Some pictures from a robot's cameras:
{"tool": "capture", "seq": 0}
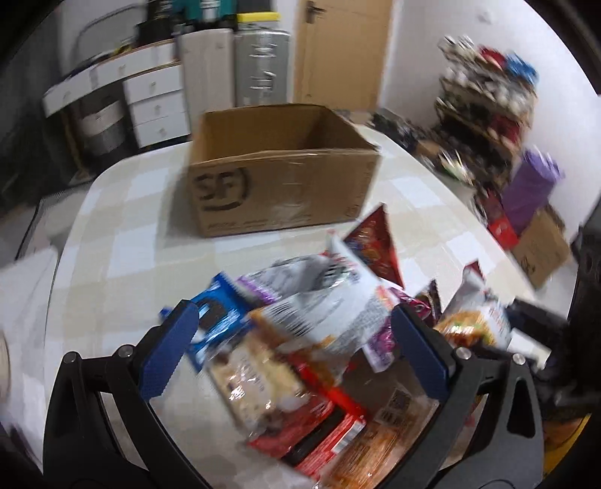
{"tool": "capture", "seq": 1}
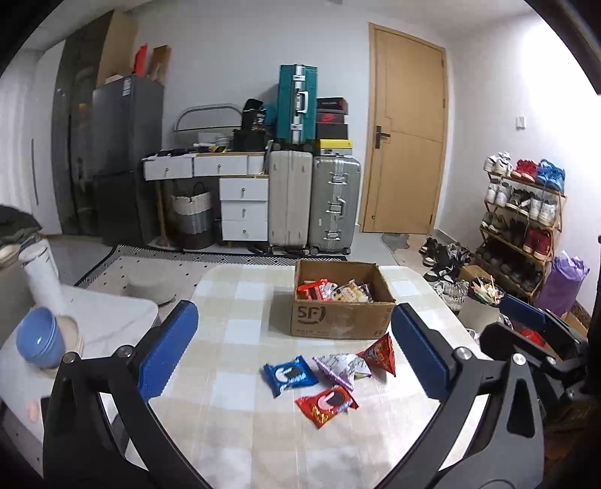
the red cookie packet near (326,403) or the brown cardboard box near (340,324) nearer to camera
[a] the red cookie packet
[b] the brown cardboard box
a
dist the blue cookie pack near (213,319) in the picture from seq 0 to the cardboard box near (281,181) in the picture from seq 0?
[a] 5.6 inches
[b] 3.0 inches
a
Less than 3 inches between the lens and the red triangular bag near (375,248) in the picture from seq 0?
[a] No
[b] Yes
a
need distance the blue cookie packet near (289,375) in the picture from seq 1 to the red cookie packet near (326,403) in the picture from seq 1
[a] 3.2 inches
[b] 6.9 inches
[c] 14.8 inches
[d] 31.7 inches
a
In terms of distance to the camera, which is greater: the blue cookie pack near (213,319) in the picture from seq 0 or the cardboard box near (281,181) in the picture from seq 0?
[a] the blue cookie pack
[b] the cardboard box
b
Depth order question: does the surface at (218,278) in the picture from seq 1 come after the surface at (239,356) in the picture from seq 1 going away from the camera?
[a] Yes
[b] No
a
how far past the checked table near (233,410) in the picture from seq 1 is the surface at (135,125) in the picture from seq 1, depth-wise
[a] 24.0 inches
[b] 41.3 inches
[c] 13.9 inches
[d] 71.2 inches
b
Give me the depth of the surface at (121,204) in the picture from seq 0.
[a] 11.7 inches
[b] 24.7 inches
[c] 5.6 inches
a
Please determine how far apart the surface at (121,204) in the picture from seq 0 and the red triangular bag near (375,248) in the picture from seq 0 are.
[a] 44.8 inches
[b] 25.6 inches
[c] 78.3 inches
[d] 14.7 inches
d
